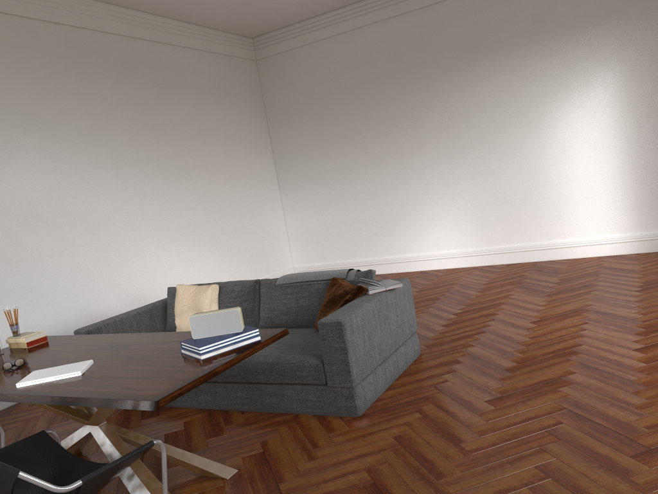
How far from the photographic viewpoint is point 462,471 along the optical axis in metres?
2.81

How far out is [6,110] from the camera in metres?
5.48

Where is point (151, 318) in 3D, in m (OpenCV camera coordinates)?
(-1.68, 0.55, 5.39)

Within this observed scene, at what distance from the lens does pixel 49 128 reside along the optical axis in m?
5.86

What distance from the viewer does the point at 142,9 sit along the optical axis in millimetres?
7024

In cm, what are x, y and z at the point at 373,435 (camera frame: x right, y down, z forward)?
(26, 104, 337)

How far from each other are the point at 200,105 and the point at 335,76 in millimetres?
2102

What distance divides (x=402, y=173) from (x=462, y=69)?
1641 mm

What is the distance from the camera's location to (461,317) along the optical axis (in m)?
5.60

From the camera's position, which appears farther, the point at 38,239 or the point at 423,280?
the point at 423,280

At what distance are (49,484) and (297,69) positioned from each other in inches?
310

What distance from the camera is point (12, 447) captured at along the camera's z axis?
8.48 ft

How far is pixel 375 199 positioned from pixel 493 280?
95.2 inches

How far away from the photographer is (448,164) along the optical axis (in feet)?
26.5

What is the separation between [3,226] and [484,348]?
4.49 metres

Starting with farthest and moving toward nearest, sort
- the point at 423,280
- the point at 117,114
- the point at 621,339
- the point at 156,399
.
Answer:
1. the point at 423,280
2. the point at 117,114
3. the point at 621,339
4. the point at 156,399

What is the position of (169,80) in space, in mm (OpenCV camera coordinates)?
(-2081, -2344, 7454)

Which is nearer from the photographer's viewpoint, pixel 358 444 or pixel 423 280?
pixel 358 444

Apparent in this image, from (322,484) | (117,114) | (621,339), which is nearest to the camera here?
(322,484)

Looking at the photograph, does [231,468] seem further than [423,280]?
No

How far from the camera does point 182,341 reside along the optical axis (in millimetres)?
3010

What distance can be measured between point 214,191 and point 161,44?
201cm

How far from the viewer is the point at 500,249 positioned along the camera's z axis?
7.94 metres
